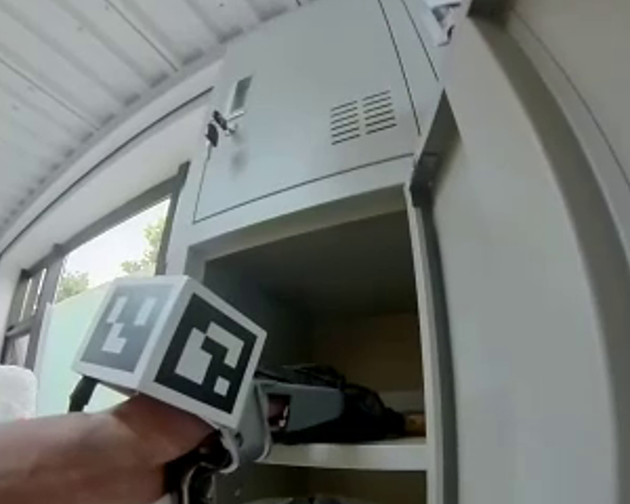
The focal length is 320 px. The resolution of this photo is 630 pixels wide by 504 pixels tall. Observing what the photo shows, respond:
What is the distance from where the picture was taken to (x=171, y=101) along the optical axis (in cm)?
152.2

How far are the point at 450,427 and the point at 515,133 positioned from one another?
0.157 m

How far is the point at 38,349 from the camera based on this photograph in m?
1.826

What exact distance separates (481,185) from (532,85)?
0.149 feet

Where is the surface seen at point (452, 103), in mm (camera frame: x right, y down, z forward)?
(70, -80, 161)

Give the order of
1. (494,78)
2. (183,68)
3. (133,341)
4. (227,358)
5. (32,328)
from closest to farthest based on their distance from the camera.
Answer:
(494,78)
(133,341)
(227,358)
(183,68)
(32,328)

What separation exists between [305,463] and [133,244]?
1.934 meters

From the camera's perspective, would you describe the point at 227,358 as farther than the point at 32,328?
No

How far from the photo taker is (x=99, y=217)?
2075 mm

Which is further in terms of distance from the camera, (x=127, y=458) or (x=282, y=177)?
(x=282, y=177)

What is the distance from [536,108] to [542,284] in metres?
0.060

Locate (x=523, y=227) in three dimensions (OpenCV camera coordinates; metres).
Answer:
(0.071, -0.011, 0.100)

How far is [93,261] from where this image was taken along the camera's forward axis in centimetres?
198.9

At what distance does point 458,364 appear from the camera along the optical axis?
0.561 feet

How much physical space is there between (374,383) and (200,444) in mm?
451

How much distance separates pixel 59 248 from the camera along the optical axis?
2293 mm

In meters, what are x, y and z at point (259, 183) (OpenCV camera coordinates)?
(-0.057, -0.072, 0.338)

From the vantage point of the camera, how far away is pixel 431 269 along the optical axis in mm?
213

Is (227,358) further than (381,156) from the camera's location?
No

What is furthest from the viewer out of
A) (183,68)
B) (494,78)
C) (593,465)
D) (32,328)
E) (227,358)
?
(32,328)

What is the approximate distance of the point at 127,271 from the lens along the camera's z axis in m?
1.709

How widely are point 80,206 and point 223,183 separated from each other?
2198 millimetres

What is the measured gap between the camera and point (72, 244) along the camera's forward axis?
87.19 inches
